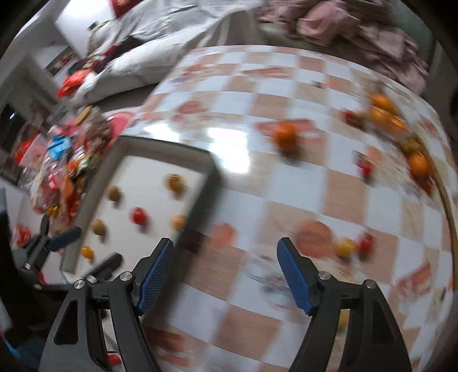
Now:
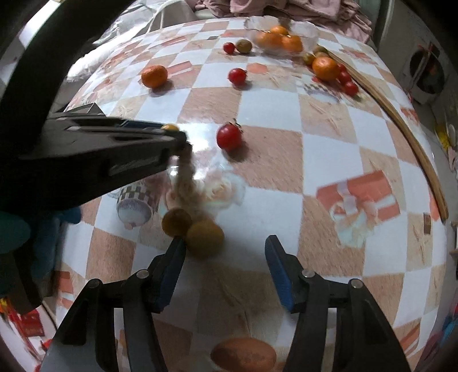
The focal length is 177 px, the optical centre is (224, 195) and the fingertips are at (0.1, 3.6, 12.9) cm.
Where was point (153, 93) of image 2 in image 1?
[284, 158]
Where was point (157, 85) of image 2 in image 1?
[290, 150]
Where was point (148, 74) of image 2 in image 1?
[286, 137]
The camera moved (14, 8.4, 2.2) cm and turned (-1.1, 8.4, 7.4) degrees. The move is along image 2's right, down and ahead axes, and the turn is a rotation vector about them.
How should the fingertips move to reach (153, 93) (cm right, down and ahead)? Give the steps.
In image 1: (284, 158)
Lens distortion: too large to triangulate
Depth by eye ~ 20.4 cm
Right of the camera ~ -10.1 cm
Down from the camera ~ -14.4 cm
Offset = (right, down, depth) - fingertips = (-10.1, -14.4, 20.4) - (0.1, 3.6, 12.9) = (-10.2, -18.0, 7.5) cm
Would the fingertips close on that exact spot? no
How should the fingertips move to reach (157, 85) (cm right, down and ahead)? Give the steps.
In image 1: (290, 150)
Lens distortion: too large to triangulate
Depth by eye ~ 19.9 cm
Right of the camera ~ -9.4 cm
Down from the camera ~ -15.4 cm
Offset = (right, down, depth) - fingertips = (-9.4, -15.4, 19.9) - (0.1, 3.6, 12.9) = (-9.5, -19.0, 7.0) cm
Would the fingertips close on that exact spot? no
